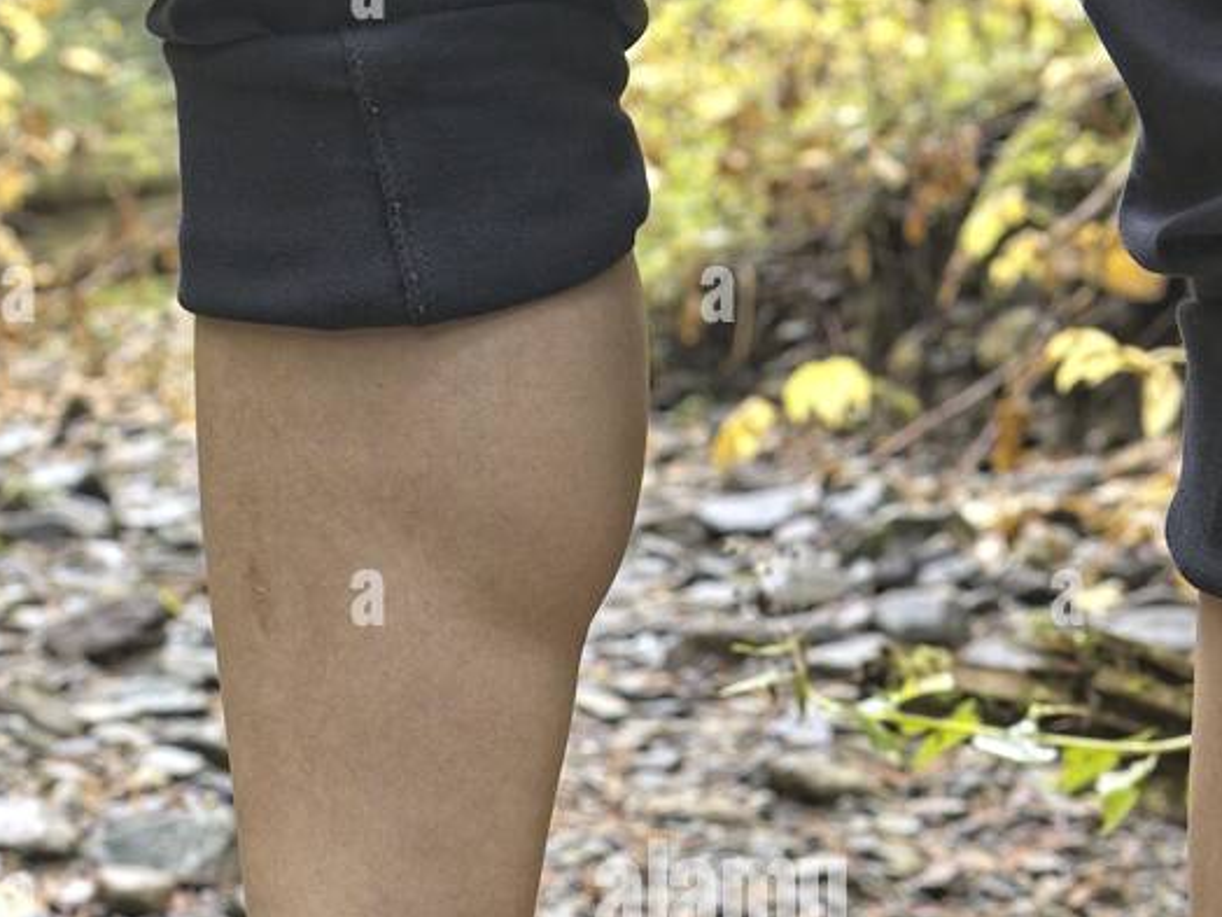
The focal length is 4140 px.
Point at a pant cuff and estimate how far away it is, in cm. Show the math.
Pixel: (406, 166)
Edges: (183, 197), (633, 136)
Apparent span = sqrt((633 - 183)^2 + (197 - 136)^2) = 454 px
Physical span ≈ 12.8 cm
Depth = focal length * physical span / apparent span = 4140 * 12.8 / 454 = 116.7 cm
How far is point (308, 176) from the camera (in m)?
1.165
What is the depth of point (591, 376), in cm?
119.7
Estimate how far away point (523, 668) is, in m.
1.213
